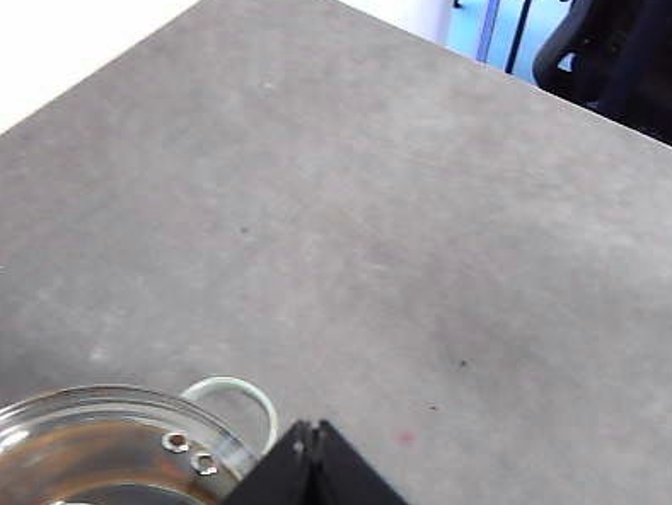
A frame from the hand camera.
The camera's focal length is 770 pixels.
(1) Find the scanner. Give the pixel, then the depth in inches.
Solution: Not in this picture.
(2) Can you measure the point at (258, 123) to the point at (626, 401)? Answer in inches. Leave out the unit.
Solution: 18.4
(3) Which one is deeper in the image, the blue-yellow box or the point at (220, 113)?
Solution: No blue-yellow box in this image.
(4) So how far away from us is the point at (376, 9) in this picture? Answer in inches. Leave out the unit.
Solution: 53.4
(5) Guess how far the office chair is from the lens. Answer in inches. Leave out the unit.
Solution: 50.9
